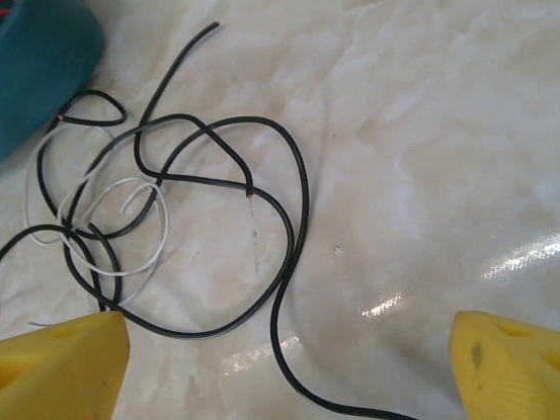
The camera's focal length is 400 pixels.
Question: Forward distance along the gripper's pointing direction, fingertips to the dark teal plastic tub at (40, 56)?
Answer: 15.3 cm

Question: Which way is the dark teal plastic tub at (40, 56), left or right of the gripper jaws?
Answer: left

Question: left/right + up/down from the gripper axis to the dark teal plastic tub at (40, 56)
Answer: left 13.3 cm; up 4.1 cm

